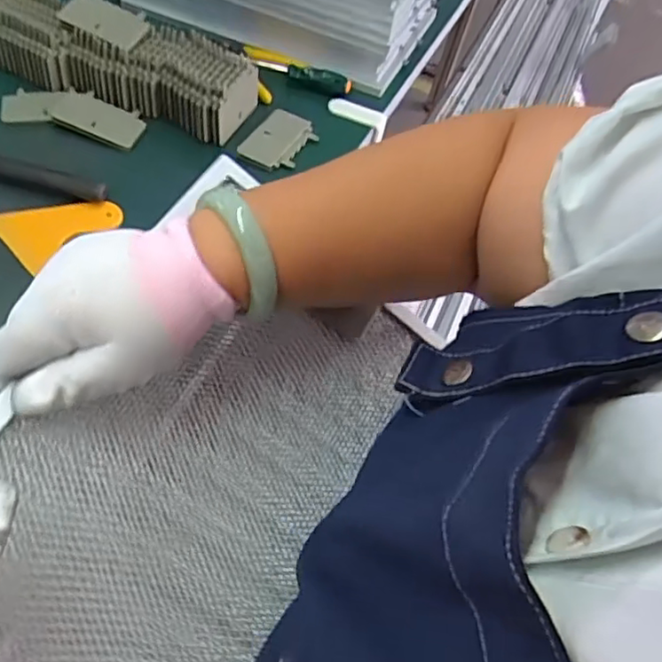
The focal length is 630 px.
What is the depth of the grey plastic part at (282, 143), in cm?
62.9
